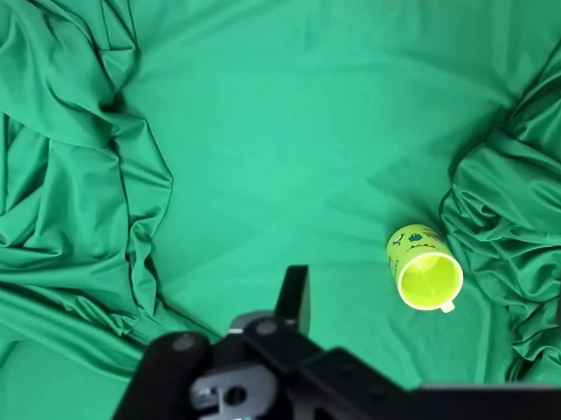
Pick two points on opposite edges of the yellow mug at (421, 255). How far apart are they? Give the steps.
Real span: about 12.1 cm
Endpoints: (411, 224), (439, 308)
Span in pixels = sqrt((439 - 411)^2 + (308 - 224)^2) = 89 px
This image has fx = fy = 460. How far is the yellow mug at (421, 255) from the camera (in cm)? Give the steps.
Distance = focal length * real span / span in pixels = 460 * 12.1 / 89 = 62.5 cm
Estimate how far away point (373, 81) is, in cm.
58.3
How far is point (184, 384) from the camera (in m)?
0.09
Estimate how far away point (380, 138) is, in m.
0.61
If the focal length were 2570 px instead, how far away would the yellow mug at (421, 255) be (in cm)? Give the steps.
Distance = focal length * real span / span in pixels = 2570 * 12.1 / 89 = 349.4 cm
